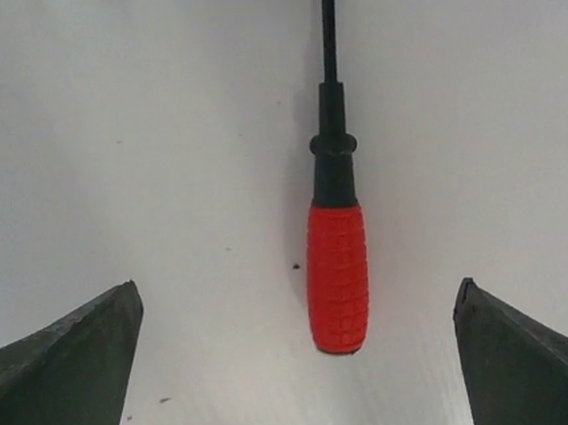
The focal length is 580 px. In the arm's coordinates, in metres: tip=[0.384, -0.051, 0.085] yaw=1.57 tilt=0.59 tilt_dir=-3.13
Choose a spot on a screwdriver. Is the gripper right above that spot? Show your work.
Screwdriver: pixel (334, 259)
Spot straight below the gripper: (299, 215)
Offset right in the picture ≈ 0.013 m
Offset up in the picture ≈ -0.011 m
Picture right, in the arm's axes = (cos(yaw), sin(yaw)) = (cos(1.57), sin(1.57)) = (0.001, 1.000)
Picture up, in the arm's axes = (-sin(yaw), cos(yaw)) = (-1.000, 0.001)
Move = offset right × picture right + offset up × picture up = 0.013 × (0.001, 1.000) + (-0.011) × (-1.000, 0.001) = (0.011, 0.013) m
Target = tip + move = (0.384, -0.051) + (0.011, 0.013) = (0.395, -0.038) m
Length of the move = √(0.011² + 0.013²) = 0.017 m
Lined up (within 0.02 m)? 0.017 < 0.02, so yes
